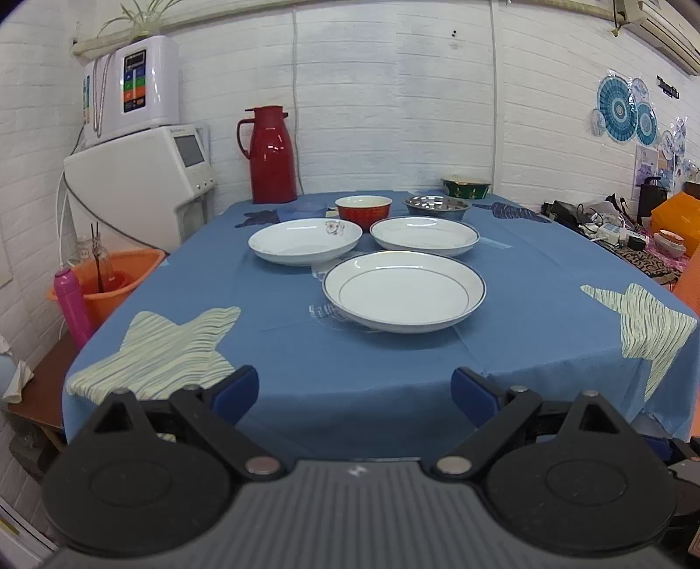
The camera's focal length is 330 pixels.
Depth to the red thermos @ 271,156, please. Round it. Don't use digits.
Eighty-five centimetres.
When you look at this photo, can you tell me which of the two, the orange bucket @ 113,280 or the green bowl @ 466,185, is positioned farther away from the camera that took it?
The green bowl.
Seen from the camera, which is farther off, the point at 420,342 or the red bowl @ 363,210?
The red bowl @ 363,210.
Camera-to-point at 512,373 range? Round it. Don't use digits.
Twenty-six centimetres.
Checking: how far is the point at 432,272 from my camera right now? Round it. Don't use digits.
Forty-one centimetres.
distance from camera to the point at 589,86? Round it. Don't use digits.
Ninety centimetres.
